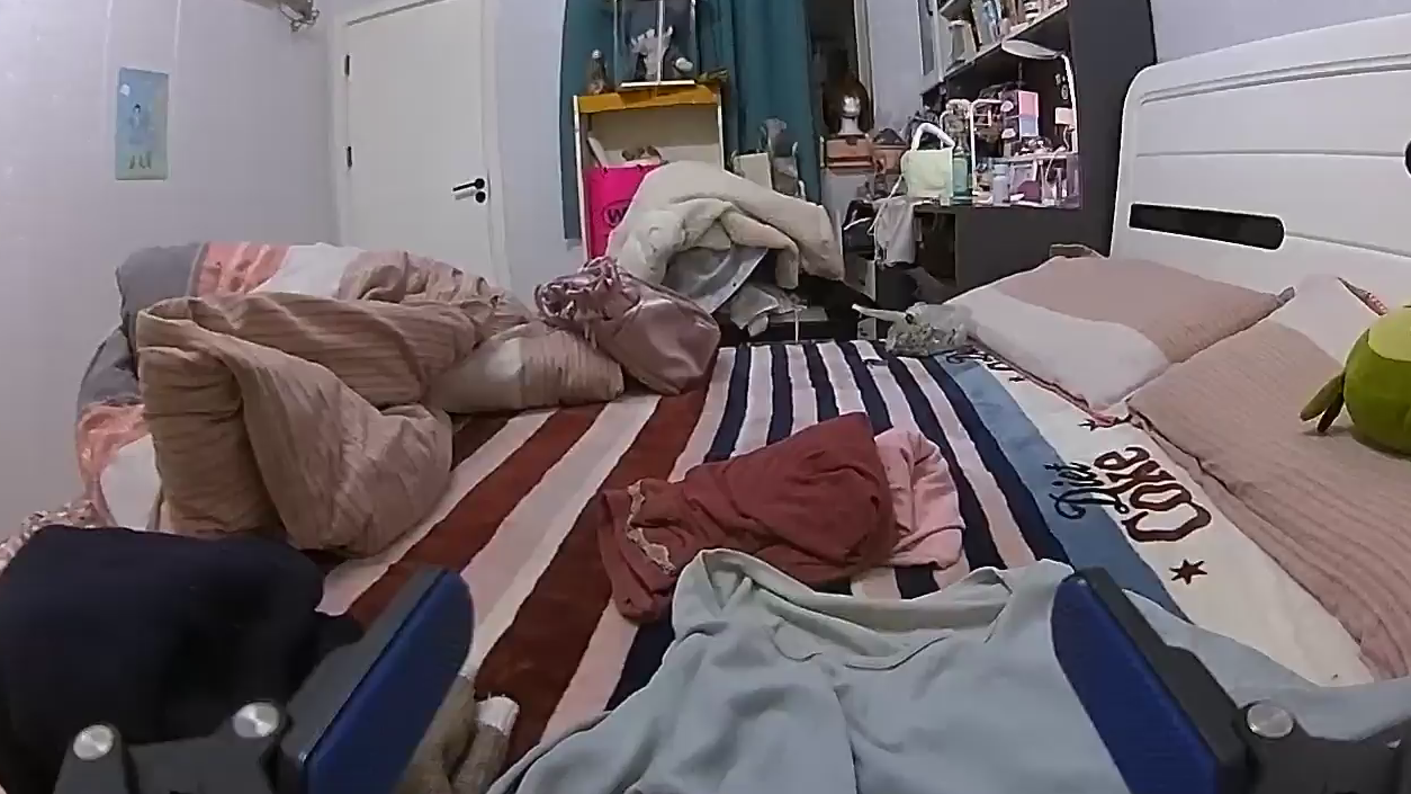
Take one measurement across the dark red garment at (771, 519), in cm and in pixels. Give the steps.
Actual span ≈ 25.9 cm
Endpoints: (608, 571), (888, 483)
Span in the image = sqrt((888 - 608)^2 + (571 - 483)^2) = 294 px
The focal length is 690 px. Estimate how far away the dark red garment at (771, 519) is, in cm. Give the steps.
Distance = focal length * actual span / span in the image = 690 * 25.9 / 294 = 60.8 cm
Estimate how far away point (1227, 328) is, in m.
0.888
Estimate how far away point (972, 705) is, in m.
0.377
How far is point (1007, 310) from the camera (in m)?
1.267
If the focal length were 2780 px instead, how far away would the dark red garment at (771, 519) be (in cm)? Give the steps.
Distance = focal length * actual span / span in the image = 2780 * 25.9 / 294 = 244.9 cm
